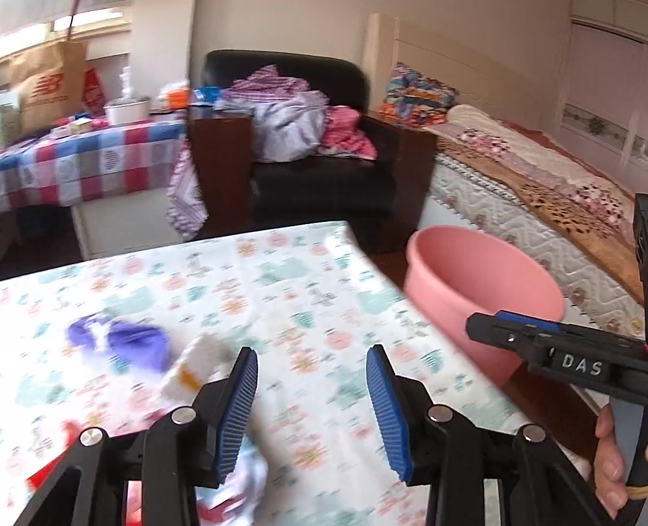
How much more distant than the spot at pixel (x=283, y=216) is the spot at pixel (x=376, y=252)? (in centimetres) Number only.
28.6
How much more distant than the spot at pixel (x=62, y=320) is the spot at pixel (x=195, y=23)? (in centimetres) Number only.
88.3
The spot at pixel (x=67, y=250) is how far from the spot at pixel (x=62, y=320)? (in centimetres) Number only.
120.0
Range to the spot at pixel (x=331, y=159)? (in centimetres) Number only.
117.8
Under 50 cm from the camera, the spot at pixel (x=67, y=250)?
nope
